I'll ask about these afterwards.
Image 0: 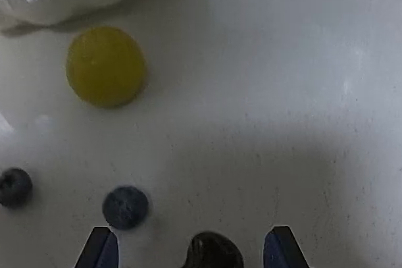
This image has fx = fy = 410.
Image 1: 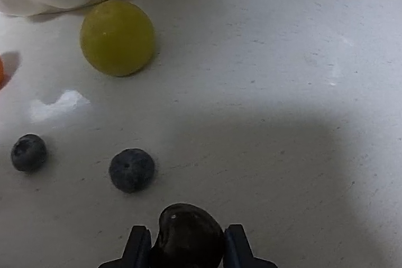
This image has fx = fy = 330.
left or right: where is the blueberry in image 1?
left
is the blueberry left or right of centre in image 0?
left
